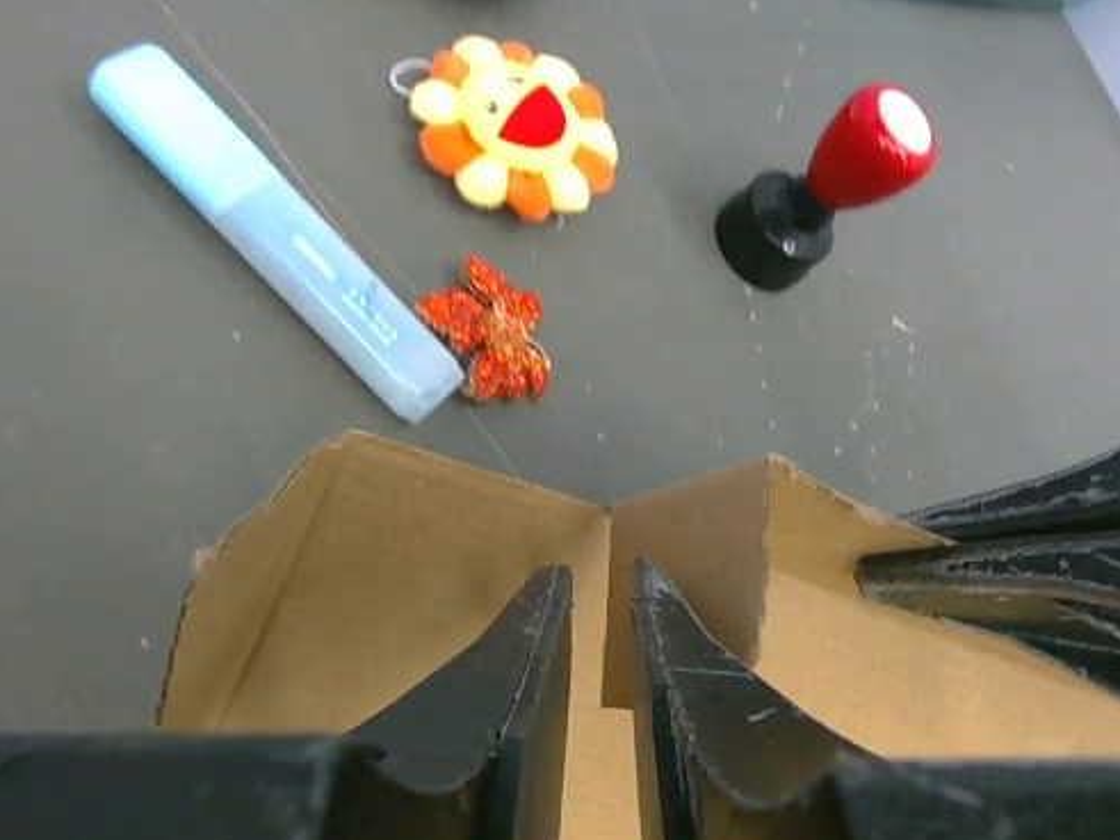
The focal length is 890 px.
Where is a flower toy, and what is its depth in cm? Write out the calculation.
Position in the image: (516, 128)
Opposite edges: (436, 55), (589, 199)
Apparent size = √((589 − 436)² + (199 − 55)²) = 210 px
Actual size ≈ 6.5 cm
Depth = focal length × actual size ÷ apparent size = 890 × 6.5 ÷ 210 = 27.5 cm
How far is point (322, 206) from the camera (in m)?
0.255
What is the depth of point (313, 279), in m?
0.229
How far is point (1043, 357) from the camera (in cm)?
42.4
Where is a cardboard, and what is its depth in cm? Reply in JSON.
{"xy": [388, 548], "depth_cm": 15.5}
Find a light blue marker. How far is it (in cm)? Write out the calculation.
Position in the image: (140, 87)
Opposite edges: (110, 57), (441, 400)
Apparent size = √((441 − 110)² + (400 − 57)²) = 477 px
Actual size ≈ 11.8 cm
Depth = focal length × actual size ÷ apparent size = 890 × 11.8 ÷ 477 = 22.0 cm
